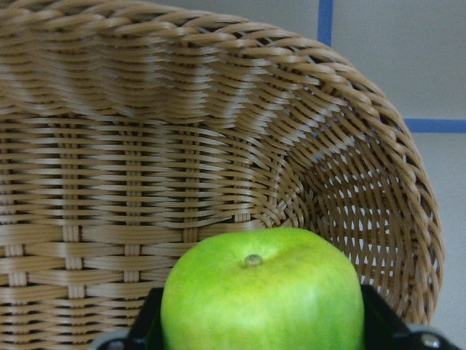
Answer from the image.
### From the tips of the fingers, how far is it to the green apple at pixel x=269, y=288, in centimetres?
4.5

